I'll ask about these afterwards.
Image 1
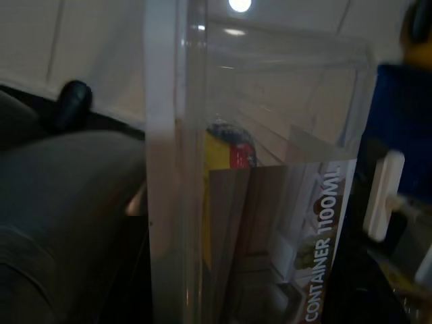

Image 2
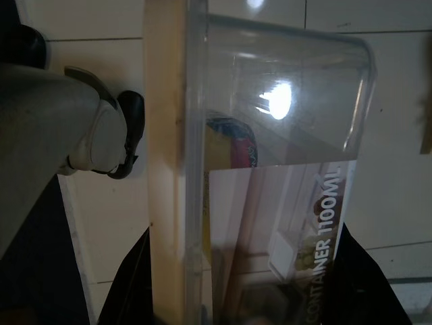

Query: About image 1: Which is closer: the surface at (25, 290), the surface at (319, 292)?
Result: The surface at (319, 292).
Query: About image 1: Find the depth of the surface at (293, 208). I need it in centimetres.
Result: 6.7cm.
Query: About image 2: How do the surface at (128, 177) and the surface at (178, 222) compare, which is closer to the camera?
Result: The surface at (178, 222).
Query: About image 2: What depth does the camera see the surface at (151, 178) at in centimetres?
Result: 6.4cm.
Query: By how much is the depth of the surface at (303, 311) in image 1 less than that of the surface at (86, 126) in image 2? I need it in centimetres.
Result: 17.1cm.
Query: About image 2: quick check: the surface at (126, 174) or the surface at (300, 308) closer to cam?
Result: The surface at (300, 308).
